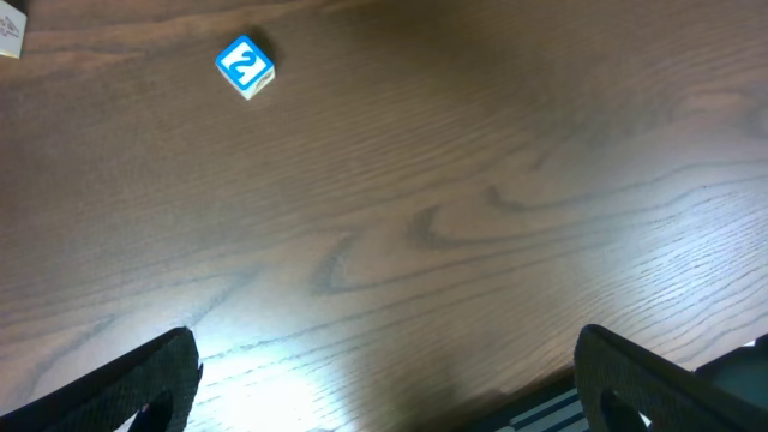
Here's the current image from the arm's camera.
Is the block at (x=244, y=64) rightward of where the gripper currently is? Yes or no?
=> No
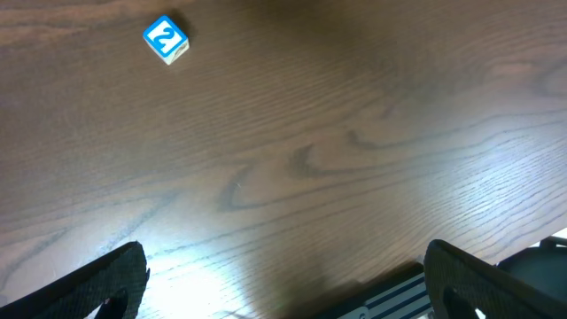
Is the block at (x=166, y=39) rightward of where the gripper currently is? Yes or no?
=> No
